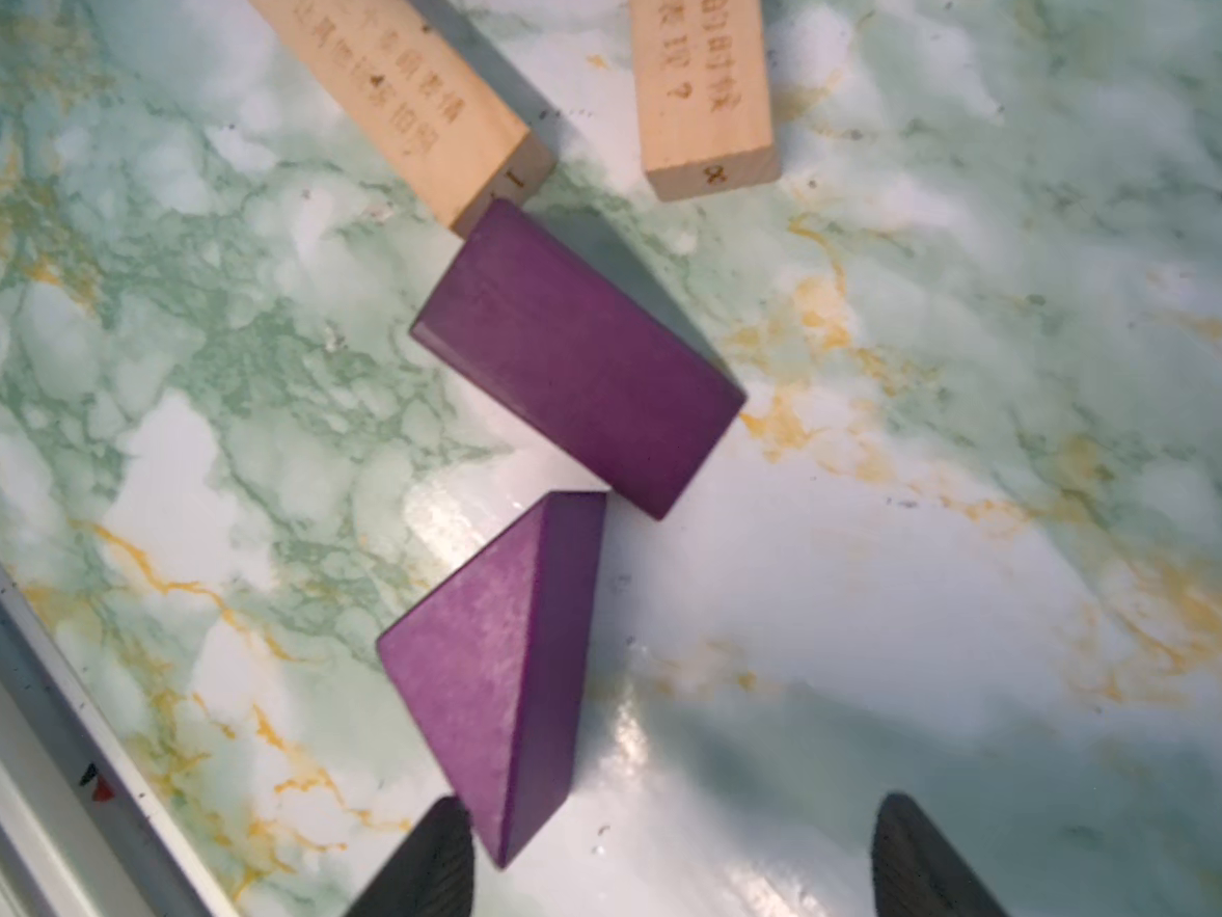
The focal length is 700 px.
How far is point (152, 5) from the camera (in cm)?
18.1
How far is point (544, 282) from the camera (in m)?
0.130
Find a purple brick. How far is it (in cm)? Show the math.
Position in the image: (527, 324)
Edge pixels: (453, 263), (707, 454)
Span in the image = √((707 - 453)² + (454 - 263)²) = 318 px
Actual span ≈ 5.8 cm
Distance from the camera = focal length · actual span / span in the image = 700 · 5.8 / 318 = 12.8 cm
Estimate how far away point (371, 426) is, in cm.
15.4
